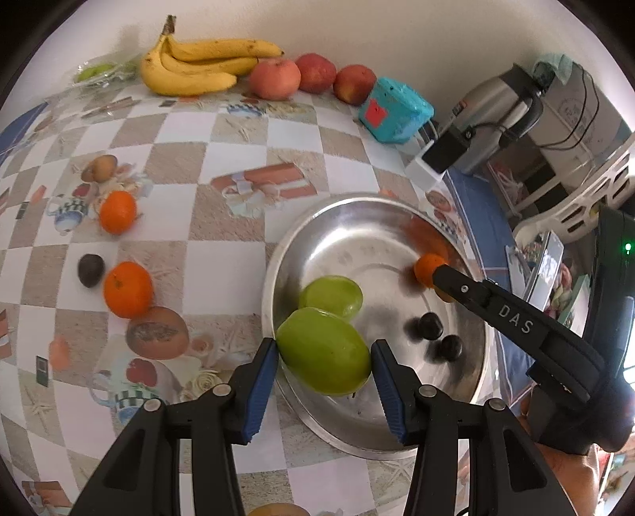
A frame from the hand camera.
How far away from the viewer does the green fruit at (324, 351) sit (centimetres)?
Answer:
10.4 centimetres
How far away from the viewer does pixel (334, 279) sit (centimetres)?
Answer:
17.4 centimetres
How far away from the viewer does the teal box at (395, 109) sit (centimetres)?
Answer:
26.1 centimetres
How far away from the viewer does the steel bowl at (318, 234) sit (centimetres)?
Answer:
20.0 centimetres
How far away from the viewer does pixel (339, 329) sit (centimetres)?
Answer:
11.0 centimetres
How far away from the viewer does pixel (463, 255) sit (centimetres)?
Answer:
24.1 centimetres
